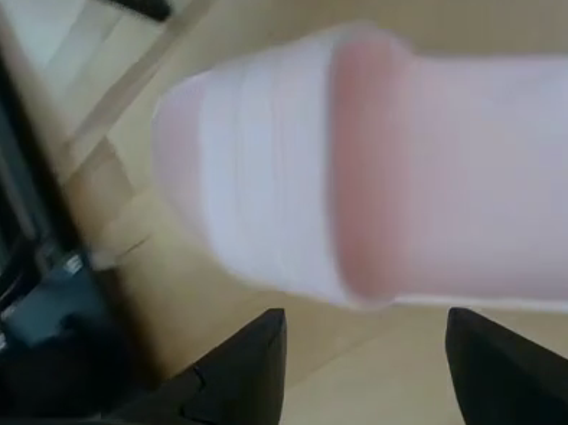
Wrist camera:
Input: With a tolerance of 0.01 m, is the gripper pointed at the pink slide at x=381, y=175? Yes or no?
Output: no
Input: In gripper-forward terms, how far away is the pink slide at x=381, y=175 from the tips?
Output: 0.051 m forward.
